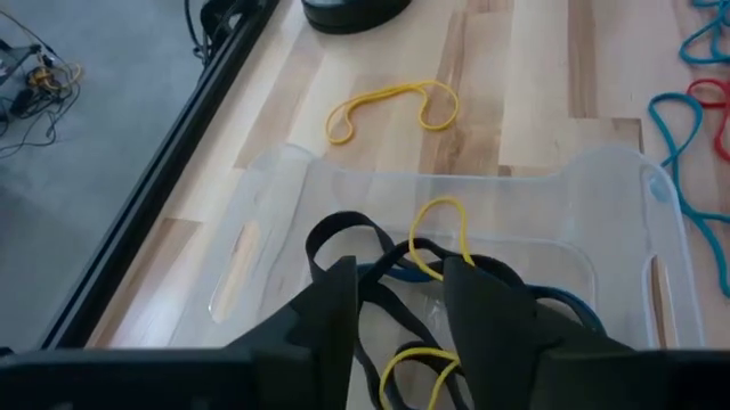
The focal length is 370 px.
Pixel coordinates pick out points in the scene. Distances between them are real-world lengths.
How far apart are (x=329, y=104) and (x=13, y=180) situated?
248.0 centimetres

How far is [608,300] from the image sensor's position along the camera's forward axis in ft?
0.649

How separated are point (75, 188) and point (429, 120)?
210.9 centimetres

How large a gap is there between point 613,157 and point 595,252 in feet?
0.227

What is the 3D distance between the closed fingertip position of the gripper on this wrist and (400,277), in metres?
0.117

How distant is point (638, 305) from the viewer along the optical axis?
0.631ft

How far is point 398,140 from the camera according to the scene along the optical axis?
292 millimetres

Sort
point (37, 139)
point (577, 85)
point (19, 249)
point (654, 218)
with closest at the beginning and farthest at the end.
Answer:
point (654, 218)
point (577, 85)
point (19, 249)
point (37, 139)

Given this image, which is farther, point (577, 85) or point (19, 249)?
point (19, 249)

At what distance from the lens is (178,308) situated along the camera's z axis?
0.267 meters

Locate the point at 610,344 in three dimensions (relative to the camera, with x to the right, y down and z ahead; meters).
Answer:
(0.040, 0.022, 0.060)

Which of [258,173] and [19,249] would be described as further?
[19,249]

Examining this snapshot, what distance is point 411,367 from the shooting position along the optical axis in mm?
205

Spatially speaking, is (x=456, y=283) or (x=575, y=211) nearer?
(x=456, y=283)

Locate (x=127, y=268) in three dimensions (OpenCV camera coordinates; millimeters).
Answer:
(-195, 49, 296)

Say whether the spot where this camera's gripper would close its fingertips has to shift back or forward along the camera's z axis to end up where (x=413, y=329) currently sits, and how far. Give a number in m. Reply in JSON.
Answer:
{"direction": "forward", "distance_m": 0.097}

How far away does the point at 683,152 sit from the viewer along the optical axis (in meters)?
0.227

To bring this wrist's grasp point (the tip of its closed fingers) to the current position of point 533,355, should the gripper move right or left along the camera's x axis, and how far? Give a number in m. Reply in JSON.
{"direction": "right", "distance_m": 0.017}

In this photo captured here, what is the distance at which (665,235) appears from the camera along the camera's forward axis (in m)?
0.206

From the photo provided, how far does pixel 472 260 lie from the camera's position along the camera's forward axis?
191 mm

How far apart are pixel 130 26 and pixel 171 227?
293.7 centimetres

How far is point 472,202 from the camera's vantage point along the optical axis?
0.248m

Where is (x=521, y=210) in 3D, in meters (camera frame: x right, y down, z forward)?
(0.098, 0.001, 0.236)

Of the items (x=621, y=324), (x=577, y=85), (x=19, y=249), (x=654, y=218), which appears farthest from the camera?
(x=19, y=249)

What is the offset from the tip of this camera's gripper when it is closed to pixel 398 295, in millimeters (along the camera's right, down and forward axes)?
(8, 34, 117)

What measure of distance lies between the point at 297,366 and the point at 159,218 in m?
0.319

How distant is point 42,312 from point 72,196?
0.587 m
